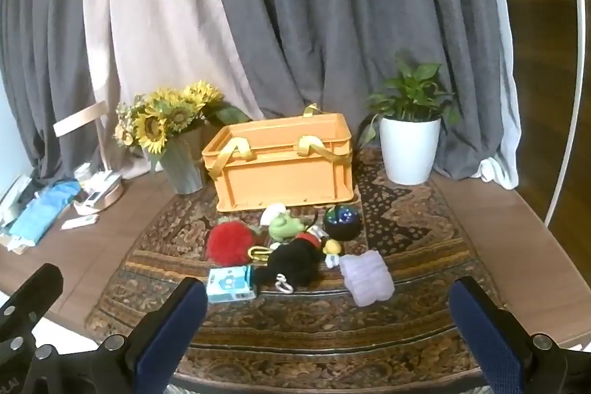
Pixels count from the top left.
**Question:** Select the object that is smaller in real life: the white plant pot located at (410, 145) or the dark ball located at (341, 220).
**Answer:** the dark ball

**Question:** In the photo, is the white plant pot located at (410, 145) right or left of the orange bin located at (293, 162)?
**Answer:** right

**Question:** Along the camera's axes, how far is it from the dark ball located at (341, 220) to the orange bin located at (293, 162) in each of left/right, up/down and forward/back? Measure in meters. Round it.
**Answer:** 0.09 m left, 0.10 m up, 0.08 m forward

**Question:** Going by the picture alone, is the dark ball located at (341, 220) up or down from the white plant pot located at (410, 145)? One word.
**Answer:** down

